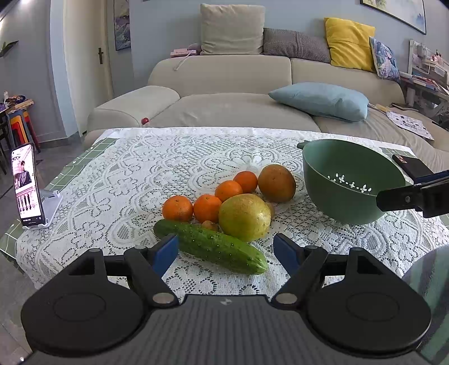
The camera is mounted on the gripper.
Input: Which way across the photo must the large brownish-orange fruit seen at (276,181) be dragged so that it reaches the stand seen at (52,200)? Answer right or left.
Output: left
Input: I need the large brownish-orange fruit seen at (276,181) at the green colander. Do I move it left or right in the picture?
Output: right
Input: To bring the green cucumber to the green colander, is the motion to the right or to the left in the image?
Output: right
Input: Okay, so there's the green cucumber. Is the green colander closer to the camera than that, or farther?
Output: farther
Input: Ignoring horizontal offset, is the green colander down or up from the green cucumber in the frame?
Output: up
